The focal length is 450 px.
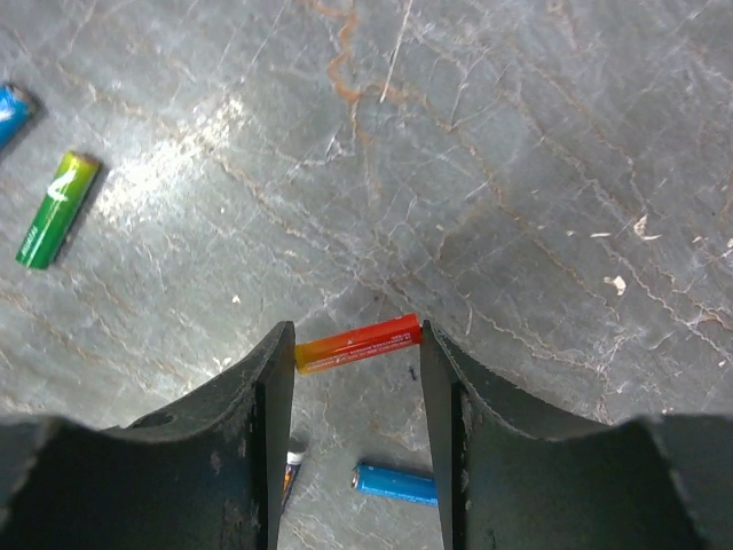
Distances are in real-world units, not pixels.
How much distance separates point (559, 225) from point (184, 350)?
15.6cm

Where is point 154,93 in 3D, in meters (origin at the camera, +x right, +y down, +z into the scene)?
(-0.074, -0.065, 0.157)

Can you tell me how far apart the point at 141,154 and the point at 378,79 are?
0.09m

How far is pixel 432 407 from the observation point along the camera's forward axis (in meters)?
0.12

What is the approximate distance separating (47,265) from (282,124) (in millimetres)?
98

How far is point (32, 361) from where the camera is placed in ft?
0.55

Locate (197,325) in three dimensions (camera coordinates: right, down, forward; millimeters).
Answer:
(-64, 19, 172)

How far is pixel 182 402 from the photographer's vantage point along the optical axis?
0.275 ft

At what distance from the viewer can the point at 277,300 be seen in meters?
0.17

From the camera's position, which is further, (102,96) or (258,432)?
(102,96)

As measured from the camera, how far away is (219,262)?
0.17 meters

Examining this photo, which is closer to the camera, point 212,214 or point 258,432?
point 258,432

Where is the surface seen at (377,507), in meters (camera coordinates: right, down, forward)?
(0.006, 0.099, 0.191)

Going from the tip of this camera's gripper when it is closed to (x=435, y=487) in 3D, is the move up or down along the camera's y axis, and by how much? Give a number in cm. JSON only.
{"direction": "down", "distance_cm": 7.0}

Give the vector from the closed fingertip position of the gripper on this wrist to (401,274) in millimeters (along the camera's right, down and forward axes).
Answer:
(17, -19, 27)

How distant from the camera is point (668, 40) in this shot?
17.1cm

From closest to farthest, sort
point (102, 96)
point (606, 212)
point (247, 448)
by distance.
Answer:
point (247, 448) → point (102, 96) → point (606, 212)

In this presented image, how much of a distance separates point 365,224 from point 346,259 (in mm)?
16

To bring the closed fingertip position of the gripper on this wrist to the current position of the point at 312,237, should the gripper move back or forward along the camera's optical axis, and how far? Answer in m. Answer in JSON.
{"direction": "forward", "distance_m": 0.021}

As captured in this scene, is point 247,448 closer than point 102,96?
Yes

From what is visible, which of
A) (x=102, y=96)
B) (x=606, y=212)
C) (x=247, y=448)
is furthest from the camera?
(x=606, y=212)

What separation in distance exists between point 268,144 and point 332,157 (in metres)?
0.02

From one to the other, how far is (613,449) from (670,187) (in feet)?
0.59

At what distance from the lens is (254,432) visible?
0.286 ft

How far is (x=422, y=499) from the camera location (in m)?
0.18

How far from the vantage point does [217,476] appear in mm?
65

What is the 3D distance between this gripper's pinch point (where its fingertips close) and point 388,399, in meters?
0.05
